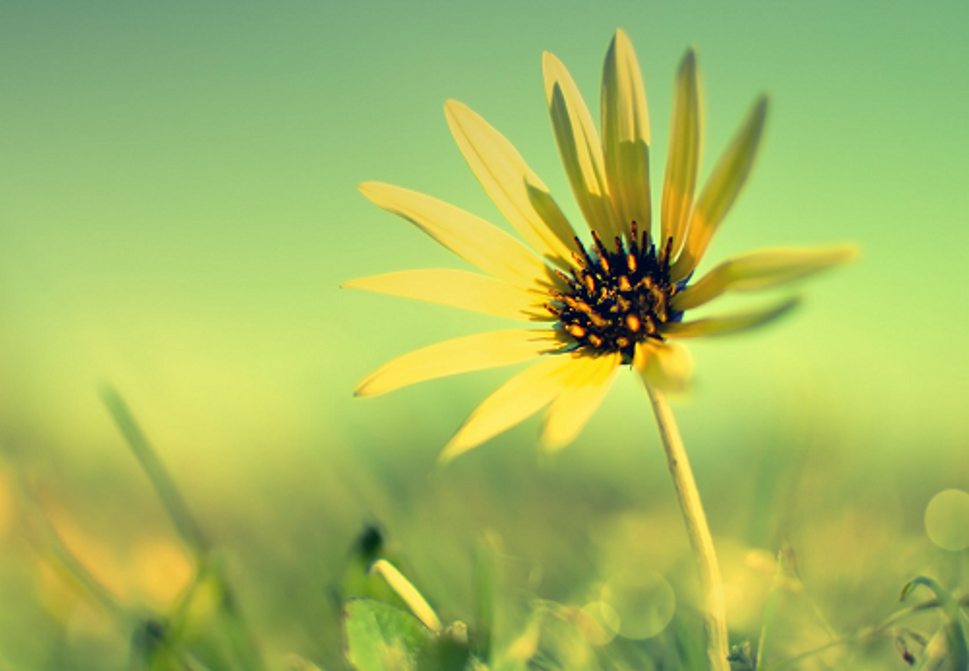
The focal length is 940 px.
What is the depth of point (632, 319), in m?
0.10
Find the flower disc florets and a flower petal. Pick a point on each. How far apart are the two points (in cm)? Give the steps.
Flower disc florets: pixel (615, 297), depth ~ 10.0 cm
Flower petal: pixel (681, 158), depth ~ 8.9 cm
Gap across the image ~ 1.4 cm
Depth gap = 10.0 - 8.9 = 1.1 cm
Total distance = sqrt(gap across the image**2 + depth gap**2) = sqrt(1.4**2 + 1.1**2) = 1.8 cm
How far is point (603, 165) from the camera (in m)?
0.10
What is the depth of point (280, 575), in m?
0.14
